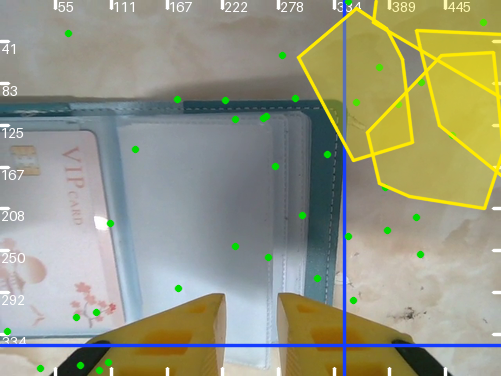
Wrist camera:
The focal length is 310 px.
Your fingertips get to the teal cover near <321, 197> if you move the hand 29 millimetres to the right, 15 millimetres up and 44 millimetres forward.
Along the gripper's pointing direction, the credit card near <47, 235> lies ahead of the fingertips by 33 millimetres.
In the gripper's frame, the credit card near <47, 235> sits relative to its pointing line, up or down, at 3 millimetres up.
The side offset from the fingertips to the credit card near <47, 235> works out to 81 millimetres to the left.
